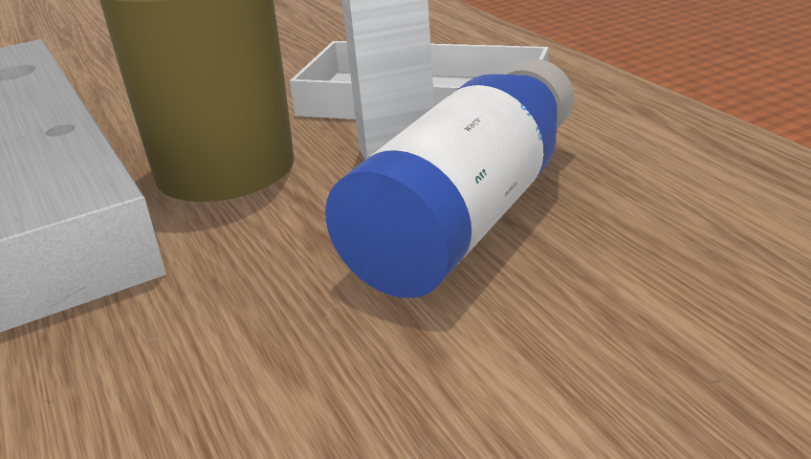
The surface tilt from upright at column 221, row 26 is 1 degree.
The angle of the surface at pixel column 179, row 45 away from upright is 1 degree.
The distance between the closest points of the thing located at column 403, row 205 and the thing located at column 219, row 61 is 61 mm.
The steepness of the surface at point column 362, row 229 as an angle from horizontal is 90 degrees.
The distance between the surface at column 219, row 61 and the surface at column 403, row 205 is 102 mm.
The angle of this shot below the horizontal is 32 degrees.
